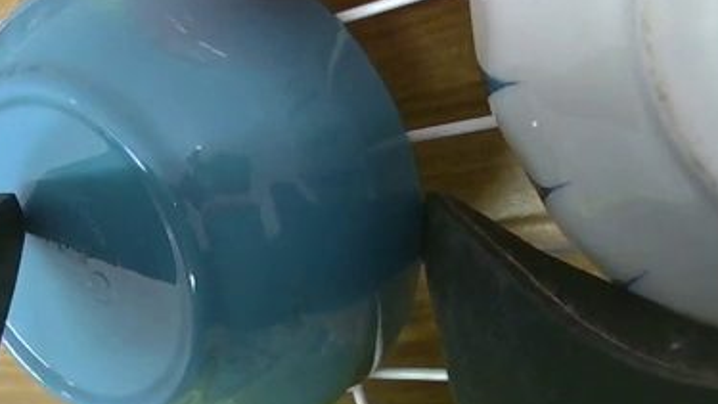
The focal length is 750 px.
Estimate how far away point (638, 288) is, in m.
0.091
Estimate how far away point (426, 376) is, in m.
0.211
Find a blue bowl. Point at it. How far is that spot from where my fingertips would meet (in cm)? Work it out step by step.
Where the fingertips would meet: pixel (217, 215), depth ≈ 14.9 cm
Blue bowl: pixel (196, 138), depth ≈ 12.6 cm
Forward = object depth − fingertip depth = 12.6 − 14.9 = -2.3 cm
Right of the fingertips ≈ -0.3 cm
Down from the fingertips ≈ -1.6 cm
Total distance = √(forward² + right² + down²) = √((-2.3)² + (-0.3)² + (-1.6)²) = 2.8 cm
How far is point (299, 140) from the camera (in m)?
0.131
